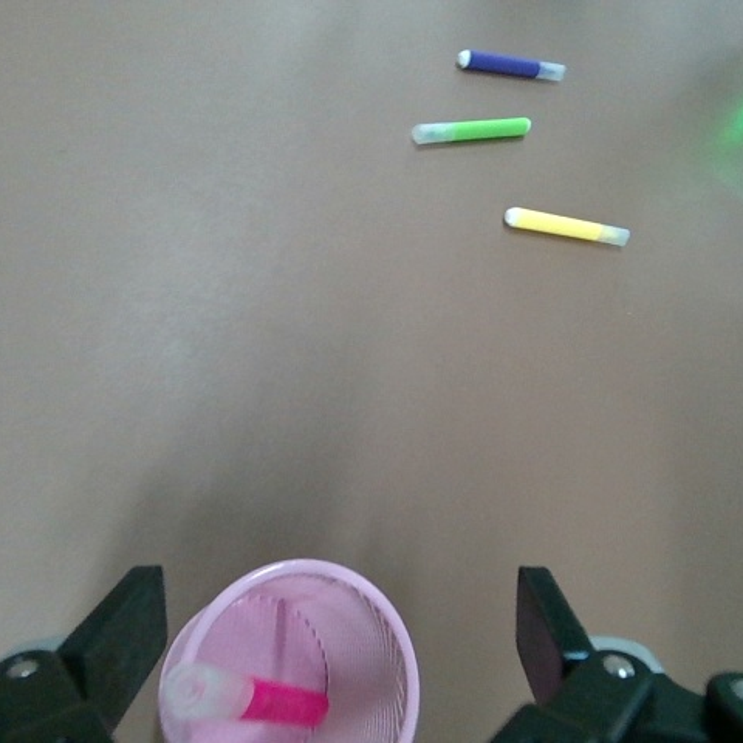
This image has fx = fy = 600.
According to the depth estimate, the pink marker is 186 mm from the camera.
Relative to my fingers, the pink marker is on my left.
